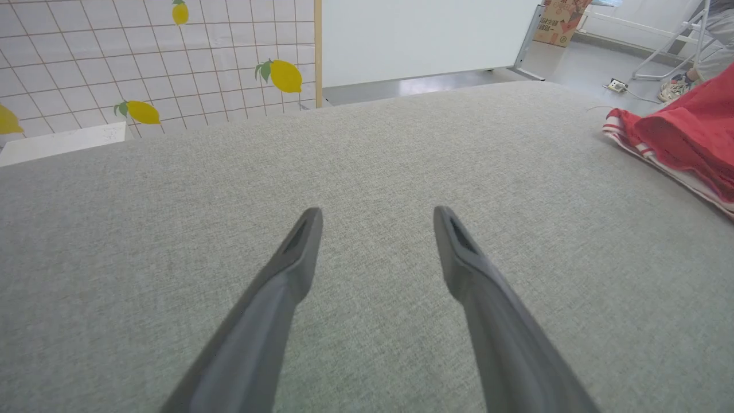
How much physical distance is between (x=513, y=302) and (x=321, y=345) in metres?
0.09

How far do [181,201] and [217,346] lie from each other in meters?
0.15

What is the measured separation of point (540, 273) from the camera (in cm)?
16.4

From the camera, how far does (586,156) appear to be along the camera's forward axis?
0.28m

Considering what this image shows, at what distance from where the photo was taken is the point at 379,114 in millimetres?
302

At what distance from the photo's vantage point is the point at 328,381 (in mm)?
111

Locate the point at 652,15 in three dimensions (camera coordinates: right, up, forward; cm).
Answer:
(253.3, 159.9, 229.7)

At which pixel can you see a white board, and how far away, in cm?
(425, 34), 110.1 cm

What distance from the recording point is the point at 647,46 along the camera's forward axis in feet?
7.92

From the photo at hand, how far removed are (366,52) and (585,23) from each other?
9.029 feet

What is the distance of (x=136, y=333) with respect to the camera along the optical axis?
0.377ft

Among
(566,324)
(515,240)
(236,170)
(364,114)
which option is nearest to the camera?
(566,324)

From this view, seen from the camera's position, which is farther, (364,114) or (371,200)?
(364,114)

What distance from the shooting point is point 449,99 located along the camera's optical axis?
14.21 inches

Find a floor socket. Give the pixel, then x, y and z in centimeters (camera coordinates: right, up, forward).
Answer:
(617, 86), at (150.6, 66.2, 161.5)

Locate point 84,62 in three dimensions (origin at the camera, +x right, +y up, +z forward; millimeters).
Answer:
(-557, 266, 522)

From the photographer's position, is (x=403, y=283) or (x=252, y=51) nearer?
(x=403, y=283)

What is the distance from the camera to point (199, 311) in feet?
0.41

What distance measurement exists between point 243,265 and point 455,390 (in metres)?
0.12
